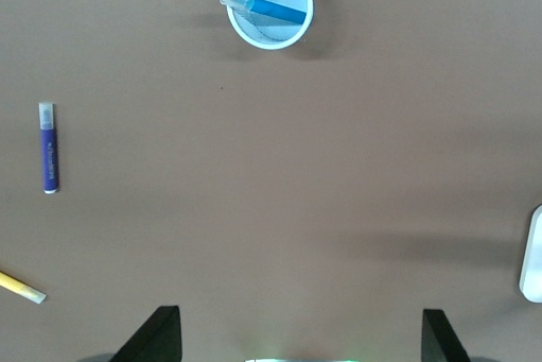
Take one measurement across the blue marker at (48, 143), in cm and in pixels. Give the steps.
Physical size ≈ 13.3 cm
Edges: (46, 102), (52, 194)
Size in pixels = √((52 - 46)² + (194 - 102)²) = 92 px
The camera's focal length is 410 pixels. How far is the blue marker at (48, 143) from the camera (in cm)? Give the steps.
Distance = focal length × physical size / size in pixels = 410 × 13.3 / 92 = 59.3 cm
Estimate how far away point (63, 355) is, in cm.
69.6
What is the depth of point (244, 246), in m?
0.627
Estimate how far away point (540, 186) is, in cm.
59.5
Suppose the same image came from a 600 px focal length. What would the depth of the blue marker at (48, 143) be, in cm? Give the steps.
Distance = focal length × physical size / size in pixels = 600 × 13.3 / 92 = 86.7 cm
